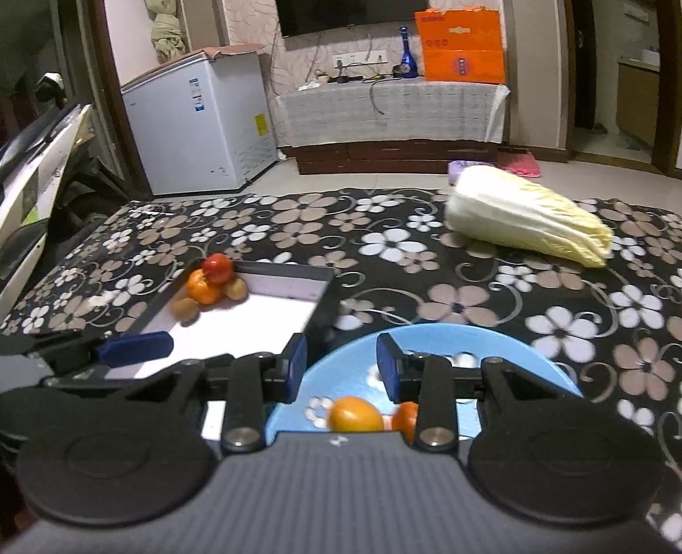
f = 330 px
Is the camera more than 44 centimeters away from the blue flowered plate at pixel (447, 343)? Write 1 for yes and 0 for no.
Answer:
0
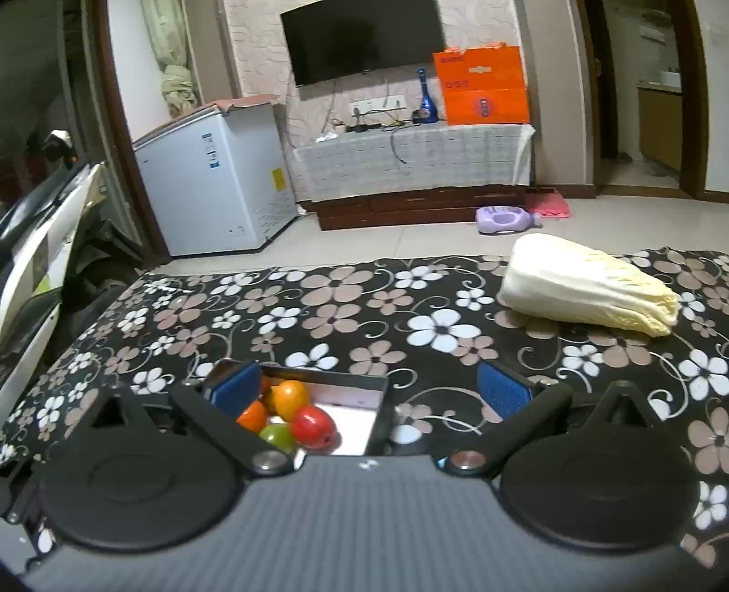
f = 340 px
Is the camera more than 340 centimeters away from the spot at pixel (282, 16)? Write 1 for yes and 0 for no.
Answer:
0
